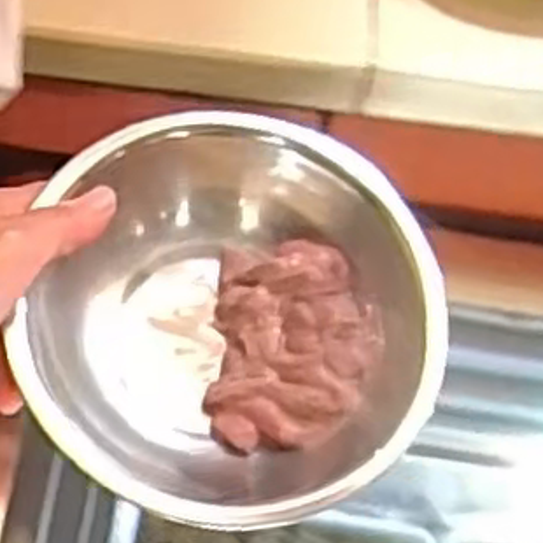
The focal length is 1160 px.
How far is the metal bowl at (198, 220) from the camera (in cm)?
46.6
